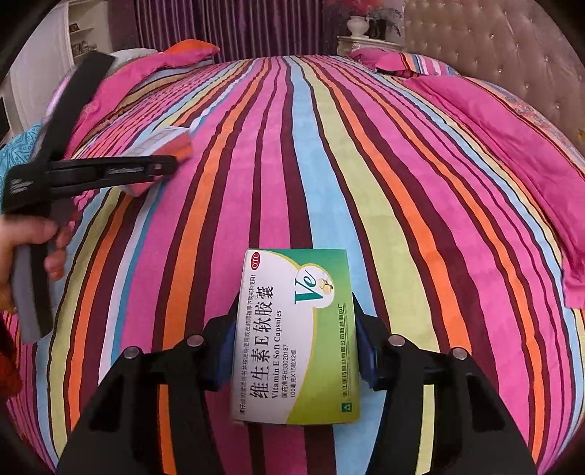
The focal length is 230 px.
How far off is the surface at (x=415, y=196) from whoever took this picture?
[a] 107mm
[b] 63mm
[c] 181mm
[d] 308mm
[c] 181mm
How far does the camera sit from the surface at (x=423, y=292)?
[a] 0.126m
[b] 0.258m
[a] 0.126m
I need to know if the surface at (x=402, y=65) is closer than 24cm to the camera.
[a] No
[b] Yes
[a] No
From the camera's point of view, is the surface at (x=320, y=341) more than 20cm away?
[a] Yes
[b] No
[b] No
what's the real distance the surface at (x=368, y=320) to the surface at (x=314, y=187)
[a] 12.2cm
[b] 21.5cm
[a] 12.2cm
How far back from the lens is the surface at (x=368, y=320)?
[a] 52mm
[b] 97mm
[b] 97mm
